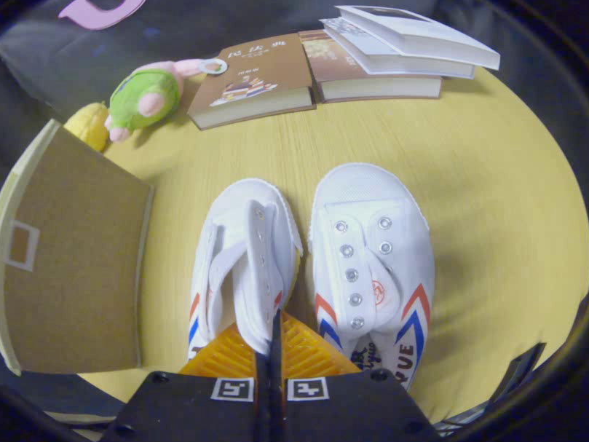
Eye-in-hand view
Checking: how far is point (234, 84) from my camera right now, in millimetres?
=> 273 millimetres.
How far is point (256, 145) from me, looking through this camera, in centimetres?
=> 26.1 centimetres.
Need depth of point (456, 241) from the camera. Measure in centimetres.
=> 17.5 centimetres.
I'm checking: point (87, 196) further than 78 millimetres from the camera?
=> Yep.
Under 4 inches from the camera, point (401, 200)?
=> Nope.
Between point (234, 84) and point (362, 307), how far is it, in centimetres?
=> 33.3 centimetres.
